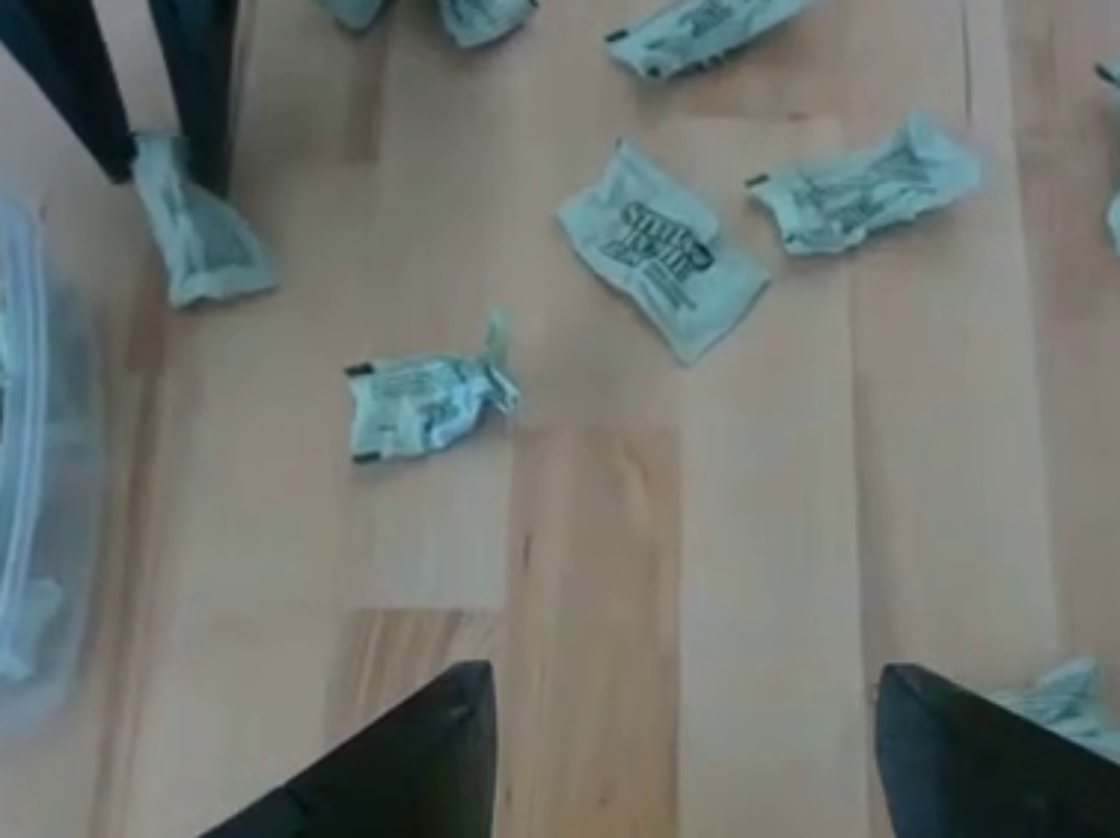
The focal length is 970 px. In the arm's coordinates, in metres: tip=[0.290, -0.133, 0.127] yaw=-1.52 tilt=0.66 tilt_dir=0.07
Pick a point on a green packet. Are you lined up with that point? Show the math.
Green packet: pixel (643, 230)
Going straight down, the gripper lands at: (657, 779)
Offset right in the image ≈ -0.001 m
Offset up in the image ≈ 0.141 m
Image right, in the arm's axes = (cos(yaw), sin(yaw)) = (cos(-1.52), sin(-1.52)) = (0.051, -0.999)
Image up, in the arm's axes = (-sin(yaw), cos(yaw)) = (0.999, 0.051)
Move = offset right × image right + offset up × image up = -0.001 × (0.051, -0.999) + 0.141 × (0.999, 0.051) = (0.141, 0.008) m
Target = tip + move = (0.290, -0.133) + (0.141, 0.008) = (0.431, -0.125) m
Length of the move = √(0.141² + 0.008²) = 0.141 m
Lined up (within 0.02 m)? 0.141 ≥ 0.02, so no
